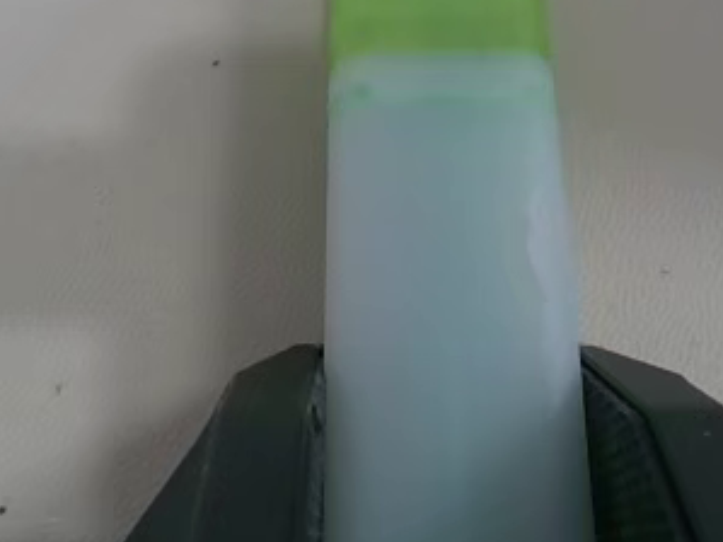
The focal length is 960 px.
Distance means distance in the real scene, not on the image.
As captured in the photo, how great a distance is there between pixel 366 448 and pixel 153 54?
7.6 centimetres

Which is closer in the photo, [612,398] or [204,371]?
[612,398]

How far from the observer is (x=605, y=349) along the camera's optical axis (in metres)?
0.102

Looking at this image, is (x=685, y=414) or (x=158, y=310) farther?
(x=158, y=310)

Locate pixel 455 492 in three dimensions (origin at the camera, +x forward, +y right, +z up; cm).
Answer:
(8.2, 0.8, -1.9)

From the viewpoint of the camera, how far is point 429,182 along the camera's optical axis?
0.326ft

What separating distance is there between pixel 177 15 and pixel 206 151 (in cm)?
2.6

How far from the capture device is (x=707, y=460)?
0.231ft

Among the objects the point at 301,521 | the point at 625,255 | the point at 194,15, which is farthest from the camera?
the point at 194,15

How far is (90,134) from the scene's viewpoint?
131 millimetres

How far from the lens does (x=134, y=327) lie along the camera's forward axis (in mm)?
114

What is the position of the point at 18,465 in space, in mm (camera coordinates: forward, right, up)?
(108, -39, -22)

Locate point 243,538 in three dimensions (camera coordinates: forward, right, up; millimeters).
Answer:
(65, -8, -19)

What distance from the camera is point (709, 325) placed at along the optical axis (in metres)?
0.106

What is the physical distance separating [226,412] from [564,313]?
3.5 centimetres

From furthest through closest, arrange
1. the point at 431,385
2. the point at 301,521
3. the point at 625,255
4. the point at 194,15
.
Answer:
the point at 194,15 → the point at 625,255 → the point at 431,385 → the point at 301,521

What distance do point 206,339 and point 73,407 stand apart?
17 mm

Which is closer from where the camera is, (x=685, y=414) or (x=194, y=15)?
(x=685, y=414)

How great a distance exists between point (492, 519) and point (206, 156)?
6.5 cm

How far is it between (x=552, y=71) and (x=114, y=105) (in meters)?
0.059

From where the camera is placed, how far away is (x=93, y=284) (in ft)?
0.390

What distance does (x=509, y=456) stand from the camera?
8.3cm

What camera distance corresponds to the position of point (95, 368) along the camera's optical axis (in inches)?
4.44
